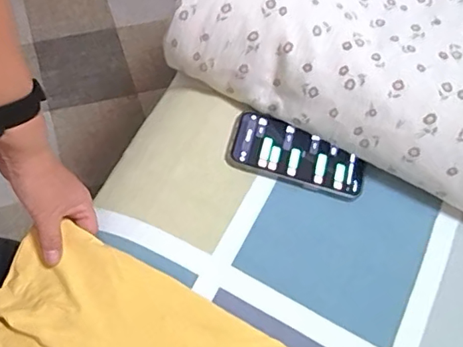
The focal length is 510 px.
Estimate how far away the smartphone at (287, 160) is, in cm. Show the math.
Edges: (232, 135), (363, 178)
True span across the view ≈ 15.2 cm
Span in pixels = √((363 - 232)² + (178 - 135)²) = 138 px
Depth = focal length · true span / span in pixels = 510 · 15.2 / 138 = 56.2 cm
